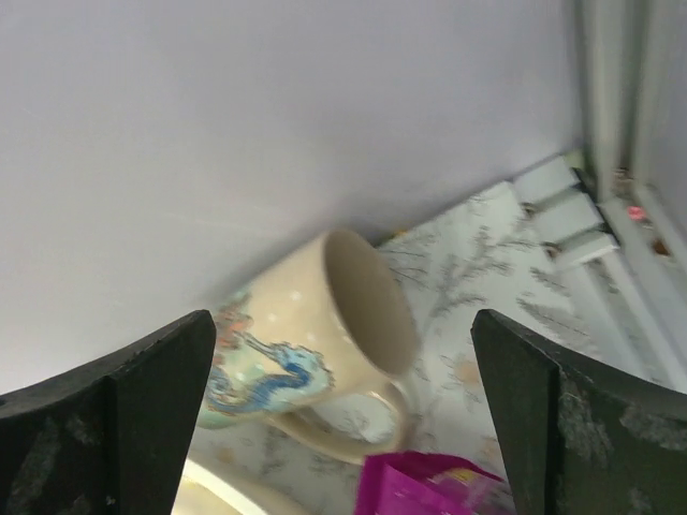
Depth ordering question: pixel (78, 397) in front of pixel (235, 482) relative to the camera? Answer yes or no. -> yes
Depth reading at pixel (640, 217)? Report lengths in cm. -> 26.9 centimeters
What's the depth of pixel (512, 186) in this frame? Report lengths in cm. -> 29.3 centimeters
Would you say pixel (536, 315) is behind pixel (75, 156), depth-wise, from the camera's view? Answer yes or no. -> yes
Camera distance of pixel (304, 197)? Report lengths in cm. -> 25.9 centimeters
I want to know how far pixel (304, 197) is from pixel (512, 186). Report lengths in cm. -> 13.4 centimeters
